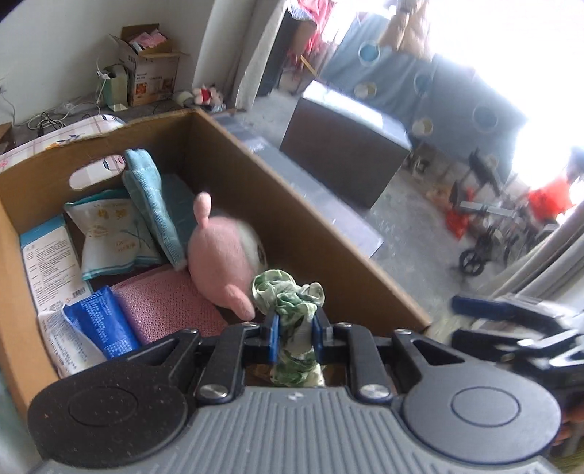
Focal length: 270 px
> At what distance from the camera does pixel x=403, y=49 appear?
1.312 meters
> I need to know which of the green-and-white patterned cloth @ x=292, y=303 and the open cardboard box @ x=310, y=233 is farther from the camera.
the open cardboard box
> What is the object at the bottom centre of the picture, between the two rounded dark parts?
A green-and-white patterned cloth
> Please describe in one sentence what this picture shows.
A dark gripper is positioned at an open box containing folded fabrics and other soft items, with assorted belongings scattered over the grey surface behind it.
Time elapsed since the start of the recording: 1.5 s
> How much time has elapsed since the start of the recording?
1.5 s
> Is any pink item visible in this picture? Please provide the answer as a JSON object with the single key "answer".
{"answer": "yes"}
